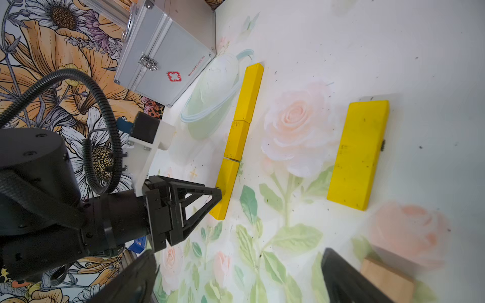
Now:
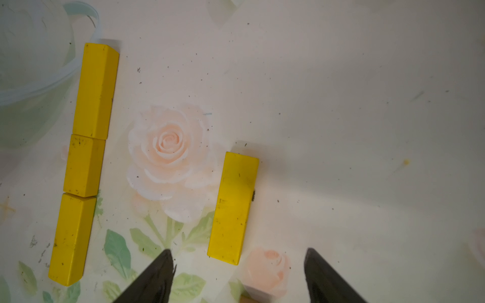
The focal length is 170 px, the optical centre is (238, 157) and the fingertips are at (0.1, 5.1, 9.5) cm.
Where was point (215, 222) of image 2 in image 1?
[336, 168]
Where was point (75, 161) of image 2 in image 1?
[232, 137]
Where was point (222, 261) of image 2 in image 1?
[343, 205]
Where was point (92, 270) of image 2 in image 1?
[231, 215]
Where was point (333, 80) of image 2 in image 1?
out of view
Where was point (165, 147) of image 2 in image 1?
[291, 119]
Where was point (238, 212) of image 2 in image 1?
[363, 155]
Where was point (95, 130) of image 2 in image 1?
[245, 115]
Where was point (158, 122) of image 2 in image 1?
[286, 103]
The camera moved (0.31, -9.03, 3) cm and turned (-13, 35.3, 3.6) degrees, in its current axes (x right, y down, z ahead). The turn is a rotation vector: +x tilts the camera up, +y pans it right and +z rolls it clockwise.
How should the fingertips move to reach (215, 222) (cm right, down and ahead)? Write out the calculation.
Same point in image 1: (336, 168)
Lens distortion: small
With the camera's turn undone = (336, 168) rotated by (13, -35.3, -3.6) degrees = (221, 127)
Parallax in y = 127 - 222 = -95 px
Pixels from centre = 127 - 157 = -30 px
Depth = (focal length × move down - pixels from centre × move ahead) / parallax = (170 × (-9.03) - (-30) × 3) / (-95) = (-1535.1 - (-90)) / (-95) = -1445.1 / (-95) = 15.2 cm
Right of the camera ≈ -2.1 cm
Down from the camera ≈ 5.4 cm
Offset = (right, down, depth) - fingertips = (-2.1, 5.4, 15.2) - (0.1, 5.1, 9.5) = (-2.2, 0.3, 5.7) cm
Between the fingers? no
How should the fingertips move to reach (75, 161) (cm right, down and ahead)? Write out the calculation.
Same point in image 1: (232, 137)
Lens distortion: small
With the camera's turn undone = (232, 137) rotated by (13, -35.3, -3.6) degrees = (100, 88)
Parallax in y = 88 - 161 = -73 px
Pixels from centre = 88 - 157 = -69 px
Depth = (focal length × move down - pixels from centre × move ahead) / parallax = (170 × (-9.03) - (-69) × 3) / (-73) = (-1535.1 - (-207)) / (-73) = -1328.1 / (-73) = 18.2 cm
Right of the camera = (x - centre x) × depth / focal length = (75 - 238) × 18.2 / 170 = -17.5 cm
Down from the camera = (y - centre y) × depth / focal length = (161 - 157) × 18.2 / 170 = 0.4 cm
Offset = (right, down, depth) - fingertips = (-17.5, 0.4, 18.2) - (0.1, 5.1, 9.5) = (-17.6, -4.7, 8.7) cm
Between the fingers? no
